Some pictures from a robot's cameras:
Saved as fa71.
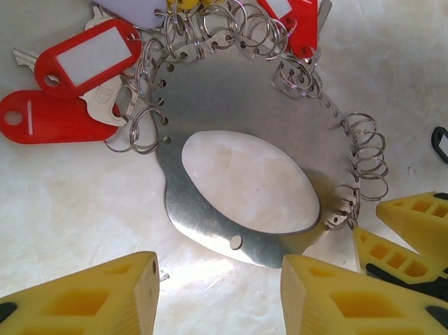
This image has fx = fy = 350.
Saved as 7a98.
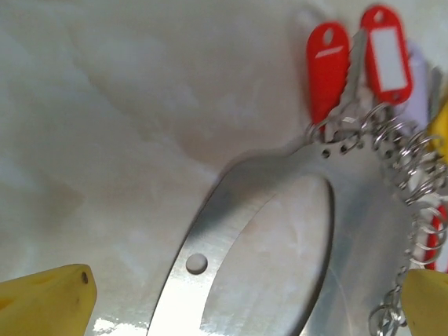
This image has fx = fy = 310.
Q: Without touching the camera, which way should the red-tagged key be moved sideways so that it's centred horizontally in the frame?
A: Left.
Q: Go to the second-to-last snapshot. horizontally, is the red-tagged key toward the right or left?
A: Left.
